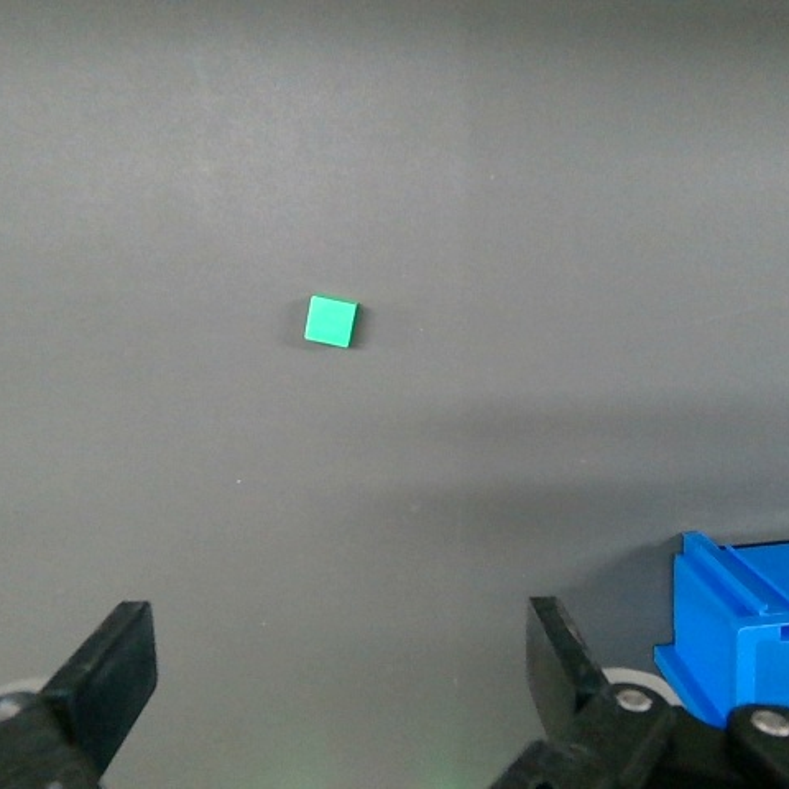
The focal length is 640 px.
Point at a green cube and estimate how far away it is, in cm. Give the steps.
Position in the image: (332, 321)
Edge pixels: (306, 316), (356, 326)
Span in pixels = √((356 - 306)² + (326 - 316)²) = 51 px
Physical span ≈ 4.2 cm
Distance from the camera = focal length · physical span / span in pixels = 640 · 4.2 / 51 = 52.7 cm
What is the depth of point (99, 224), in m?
0.530
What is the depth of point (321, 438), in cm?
56.6
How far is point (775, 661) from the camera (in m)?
0.572
